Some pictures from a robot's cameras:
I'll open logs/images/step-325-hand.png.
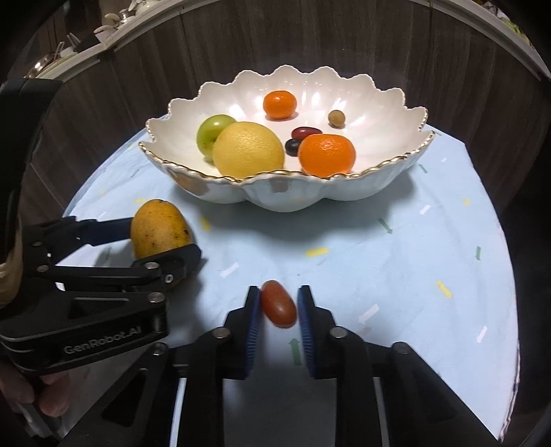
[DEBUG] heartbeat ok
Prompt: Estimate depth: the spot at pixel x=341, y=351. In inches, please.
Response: 2.7

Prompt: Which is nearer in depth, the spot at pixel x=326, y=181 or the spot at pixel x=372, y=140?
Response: spot at pixel x=326, y=181

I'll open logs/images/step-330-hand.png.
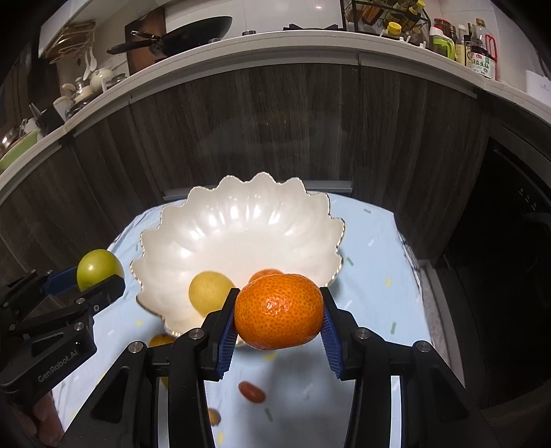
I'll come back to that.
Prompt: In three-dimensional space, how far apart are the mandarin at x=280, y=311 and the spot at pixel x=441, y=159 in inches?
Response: 24.1

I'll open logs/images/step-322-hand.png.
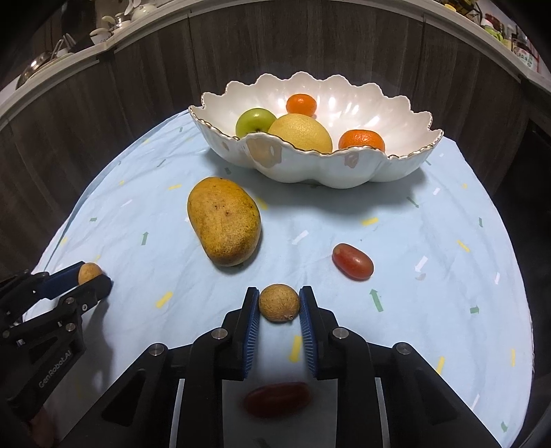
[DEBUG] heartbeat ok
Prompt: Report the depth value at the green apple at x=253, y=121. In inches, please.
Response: 7.6

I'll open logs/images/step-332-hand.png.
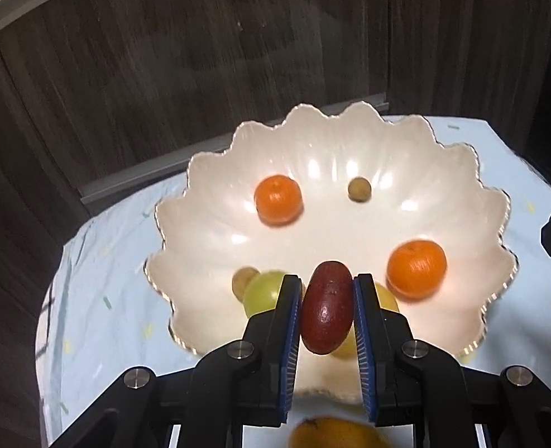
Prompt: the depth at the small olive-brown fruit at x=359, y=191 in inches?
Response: 12.4

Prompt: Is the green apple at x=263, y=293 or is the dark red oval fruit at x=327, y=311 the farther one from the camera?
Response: green apple

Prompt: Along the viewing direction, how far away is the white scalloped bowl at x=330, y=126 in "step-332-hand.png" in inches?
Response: 13.2

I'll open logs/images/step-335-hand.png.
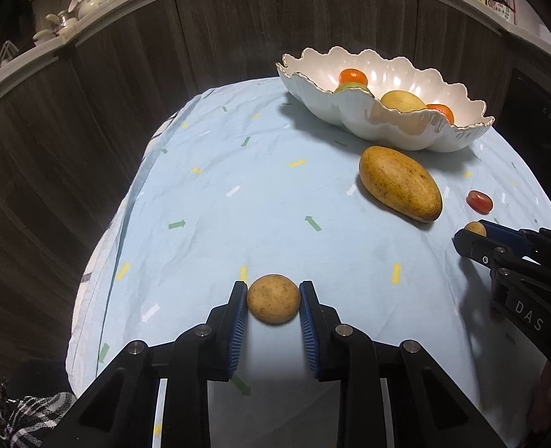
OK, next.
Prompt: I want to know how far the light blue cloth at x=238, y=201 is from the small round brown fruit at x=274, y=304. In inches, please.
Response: 3.7

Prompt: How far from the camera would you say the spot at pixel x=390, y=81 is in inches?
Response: 11.4

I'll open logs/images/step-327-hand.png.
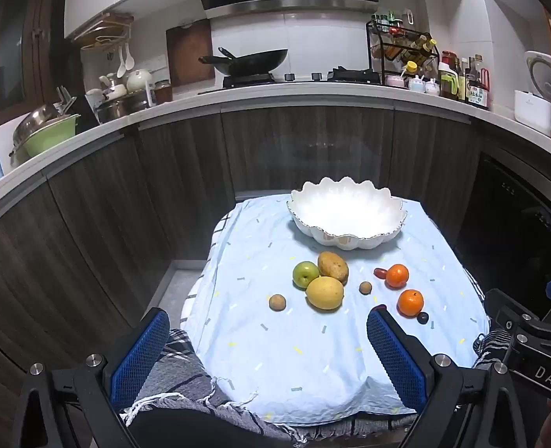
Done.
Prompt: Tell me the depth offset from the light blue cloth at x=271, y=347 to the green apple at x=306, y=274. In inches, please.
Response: 3.3

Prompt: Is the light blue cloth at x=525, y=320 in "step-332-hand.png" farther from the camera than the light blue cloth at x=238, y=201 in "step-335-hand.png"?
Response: Yes.

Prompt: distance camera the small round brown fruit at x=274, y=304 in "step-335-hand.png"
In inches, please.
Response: 4.0

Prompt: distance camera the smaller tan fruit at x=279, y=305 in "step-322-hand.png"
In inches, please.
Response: 4.3

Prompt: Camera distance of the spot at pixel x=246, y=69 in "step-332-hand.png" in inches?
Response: 18.2

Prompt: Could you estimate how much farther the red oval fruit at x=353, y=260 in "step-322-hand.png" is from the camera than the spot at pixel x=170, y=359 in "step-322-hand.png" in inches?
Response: 2.5

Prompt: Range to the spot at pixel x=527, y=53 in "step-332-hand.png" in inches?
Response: 20.5

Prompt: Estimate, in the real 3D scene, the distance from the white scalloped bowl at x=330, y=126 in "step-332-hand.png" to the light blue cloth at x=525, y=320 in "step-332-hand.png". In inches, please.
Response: 10.2

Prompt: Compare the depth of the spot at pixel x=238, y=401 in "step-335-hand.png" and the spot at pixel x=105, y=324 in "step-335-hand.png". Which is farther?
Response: spot at pixel x=105, y=324 in "step-335-hand.png"

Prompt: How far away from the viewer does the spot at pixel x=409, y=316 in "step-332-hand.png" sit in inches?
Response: 9.4

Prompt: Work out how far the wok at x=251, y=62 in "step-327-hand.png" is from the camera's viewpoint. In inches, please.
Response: 31.5

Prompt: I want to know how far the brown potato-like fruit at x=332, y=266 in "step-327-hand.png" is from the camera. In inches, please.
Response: 16.6

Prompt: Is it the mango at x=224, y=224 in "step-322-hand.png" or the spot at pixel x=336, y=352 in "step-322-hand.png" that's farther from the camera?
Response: mango at x=224, y=224 in "step-322-hand.png"

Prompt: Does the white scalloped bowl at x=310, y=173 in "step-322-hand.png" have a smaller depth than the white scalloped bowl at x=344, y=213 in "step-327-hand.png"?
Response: Yes.

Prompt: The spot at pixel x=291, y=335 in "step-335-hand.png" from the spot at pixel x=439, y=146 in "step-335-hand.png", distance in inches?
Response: 8.3

